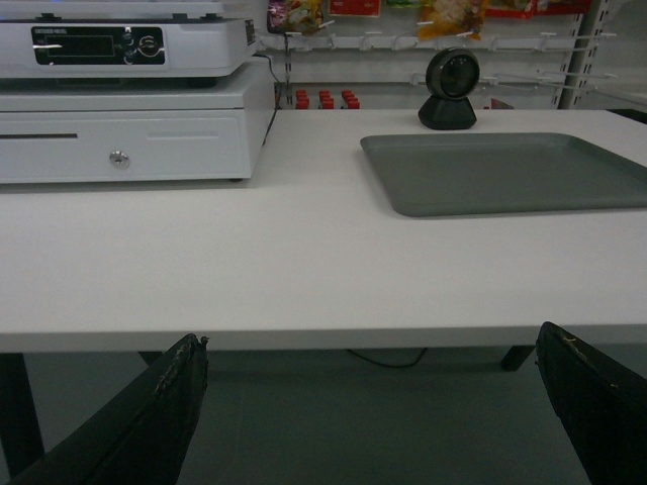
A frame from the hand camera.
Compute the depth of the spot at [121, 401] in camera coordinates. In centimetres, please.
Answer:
The depth is 7.4 cm.
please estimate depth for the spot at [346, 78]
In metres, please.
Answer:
Depth: 1.323 m.
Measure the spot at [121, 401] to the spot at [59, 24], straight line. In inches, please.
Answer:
About 19.4 in.
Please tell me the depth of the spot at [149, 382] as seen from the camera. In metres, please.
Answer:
It's roughly 0.079 m from the lens.
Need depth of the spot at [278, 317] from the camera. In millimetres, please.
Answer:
Roughly 299 mm from the viewpoint.
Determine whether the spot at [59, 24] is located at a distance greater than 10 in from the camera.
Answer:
yes
